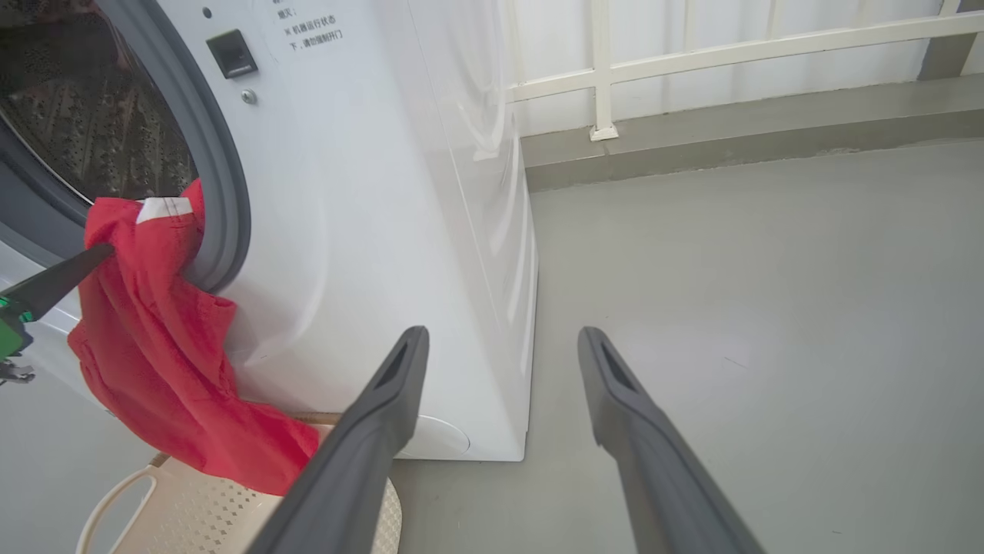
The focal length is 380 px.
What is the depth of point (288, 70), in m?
0.188
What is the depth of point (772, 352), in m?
0.490
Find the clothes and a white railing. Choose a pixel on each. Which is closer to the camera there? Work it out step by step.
Clothes: pixel (154, 339), depth ≈ 29.7 cm
White railing: pixel (690, 55), depth ≈ 85.2 cm
Depths: 29.7 < 85.2
Closer: clothes
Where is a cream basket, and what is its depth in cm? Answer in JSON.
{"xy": [191, 512], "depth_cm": 42.4}
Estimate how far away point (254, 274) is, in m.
0.310
